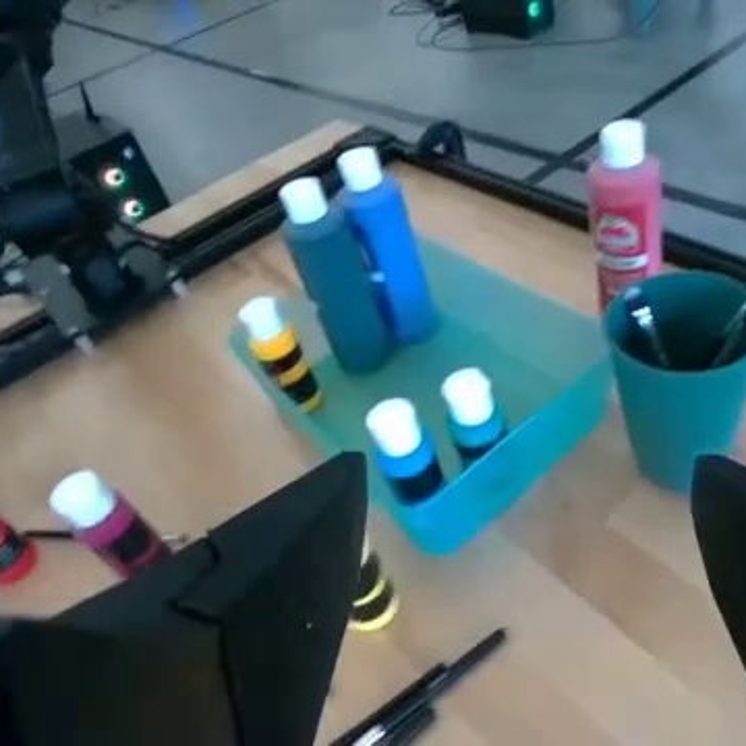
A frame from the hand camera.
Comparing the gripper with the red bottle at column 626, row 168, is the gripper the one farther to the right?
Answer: no
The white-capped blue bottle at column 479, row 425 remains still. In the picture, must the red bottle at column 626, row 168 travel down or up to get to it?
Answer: down
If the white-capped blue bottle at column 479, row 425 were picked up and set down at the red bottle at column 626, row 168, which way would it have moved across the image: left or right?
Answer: right
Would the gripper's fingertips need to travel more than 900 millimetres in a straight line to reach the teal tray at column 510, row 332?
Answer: no
